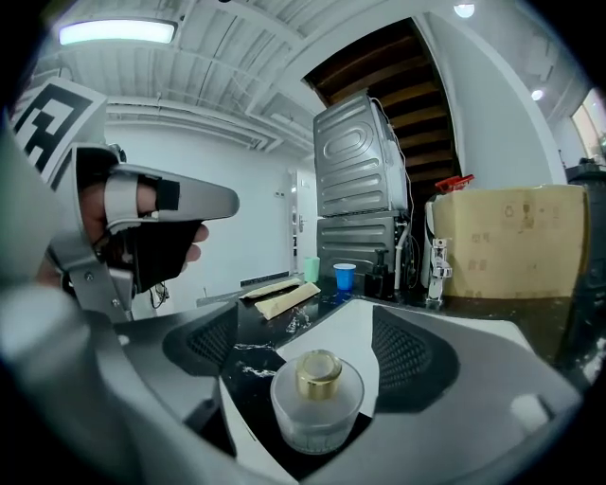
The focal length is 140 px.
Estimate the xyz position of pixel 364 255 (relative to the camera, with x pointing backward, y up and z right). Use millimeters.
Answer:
(-735, -97, 324)

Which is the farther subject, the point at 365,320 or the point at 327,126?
the point at 327,126

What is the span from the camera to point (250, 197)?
2.083 meters

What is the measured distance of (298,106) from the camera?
1545 millimetres

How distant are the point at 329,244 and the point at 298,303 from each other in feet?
1.914

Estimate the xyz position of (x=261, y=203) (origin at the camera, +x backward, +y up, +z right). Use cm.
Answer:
(-221.4, 54.5, -66.7)

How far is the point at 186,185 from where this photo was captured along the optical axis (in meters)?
0.077

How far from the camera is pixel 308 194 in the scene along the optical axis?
9.128ft

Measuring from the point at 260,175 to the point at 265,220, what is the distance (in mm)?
740

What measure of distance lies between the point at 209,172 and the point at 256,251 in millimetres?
1313

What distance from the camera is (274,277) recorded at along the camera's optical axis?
91.68 inches

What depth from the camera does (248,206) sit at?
2.063 meters

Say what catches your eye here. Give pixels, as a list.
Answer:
- bottle (317,406)

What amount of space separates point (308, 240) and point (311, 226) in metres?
0.277

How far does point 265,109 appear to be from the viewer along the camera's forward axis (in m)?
1.544

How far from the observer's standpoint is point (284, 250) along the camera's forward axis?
2.476 m

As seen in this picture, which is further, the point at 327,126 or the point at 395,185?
the point at 327,126

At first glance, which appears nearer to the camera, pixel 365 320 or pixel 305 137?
pixel 365 320
